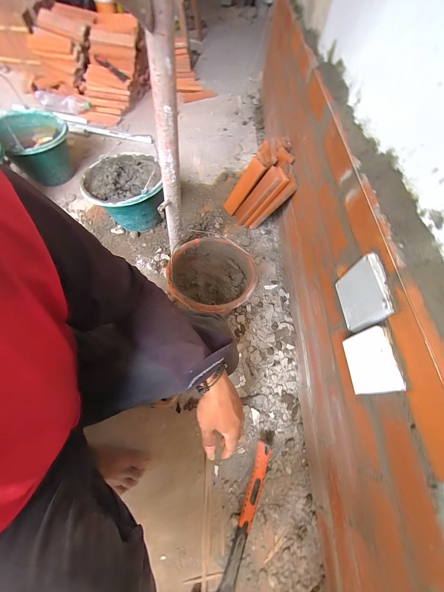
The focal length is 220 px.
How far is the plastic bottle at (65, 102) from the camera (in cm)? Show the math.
Opposite edges: (34, 99), (89, 107)
Actual span ~ 29.3 cm
Span in pixels = sqrt((89 - 34)**2 + (107 - 99)**2) = 56 px
Distance from the camera = focal length * actual span / span in pixels = 220 * 29.3 / 56 = 115.1 cm
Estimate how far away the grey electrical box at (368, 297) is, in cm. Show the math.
Opposite edges: (359, 259), (378, 324)
Actual span ~ 11.7 cm
Span in pixels = sqrt((378 - 359)**2 + (324 - 259)**2) = 68 px
Distance from the camera = focal length * actual span / span in pixels = 220 * 11.7 / 68 = 37.9 cm
